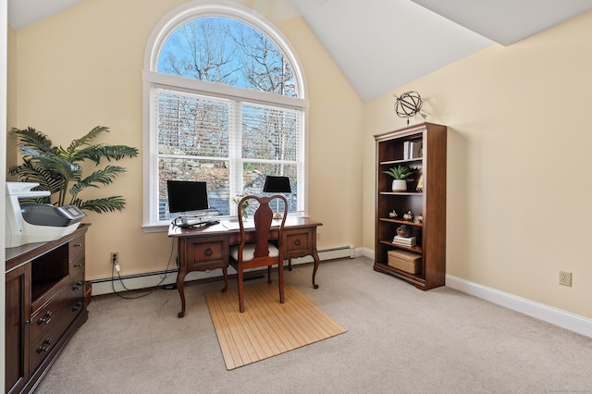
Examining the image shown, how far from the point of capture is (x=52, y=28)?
238 centimetres

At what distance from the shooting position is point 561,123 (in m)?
2.05

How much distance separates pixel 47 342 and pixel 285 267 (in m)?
2.36

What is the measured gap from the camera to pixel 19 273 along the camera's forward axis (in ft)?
4.19

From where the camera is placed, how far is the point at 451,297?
8.47ft

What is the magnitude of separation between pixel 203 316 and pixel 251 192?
1.57 metres

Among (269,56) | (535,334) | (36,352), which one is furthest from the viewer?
(269,56)

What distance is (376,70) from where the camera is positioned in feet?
11.5

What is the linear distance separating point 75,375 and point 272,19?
4.03 m

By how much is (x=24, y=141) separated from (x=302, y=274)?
305 cm

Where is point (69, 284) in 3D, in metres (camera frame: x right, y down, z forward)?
(-1.64, 0.63, 1.83)

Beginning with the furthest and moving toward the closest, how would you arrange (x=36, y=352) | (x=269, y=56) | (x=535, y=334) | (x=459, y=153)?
(x=269, y=56)
(x=459, y=153)
(x=535, y=334)
(x=36, y=352)

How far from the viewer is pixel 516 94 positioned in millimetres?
2322

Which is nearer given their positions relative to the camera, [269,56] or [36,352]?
[36,352]

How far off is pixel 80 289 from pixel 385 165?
3.50m

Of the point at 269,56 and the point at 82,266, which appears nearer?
the point at 82,266

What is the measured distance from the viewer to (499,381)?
1.46 metres

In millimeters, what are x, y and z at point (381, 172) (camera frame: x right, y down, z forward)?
(1162, -333, 3438)

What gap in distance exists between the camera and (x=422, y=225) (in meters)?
2.85

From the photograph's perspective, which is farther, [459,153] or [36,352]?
[459,153]

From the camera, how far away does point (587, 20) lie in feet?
6.32

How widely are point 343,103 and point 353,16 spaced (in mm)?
1100

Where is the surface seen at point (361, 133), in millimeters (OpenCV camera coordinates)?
(1045, -1016, 4059)
